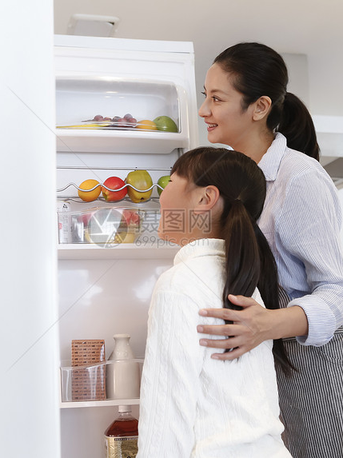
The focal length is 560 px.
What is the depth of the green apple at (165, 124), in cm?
148.4
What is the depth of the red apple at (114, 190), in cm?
140.9
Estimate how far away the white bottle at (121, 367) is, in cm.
129.3
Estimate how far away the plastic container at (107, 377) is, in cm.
128.6
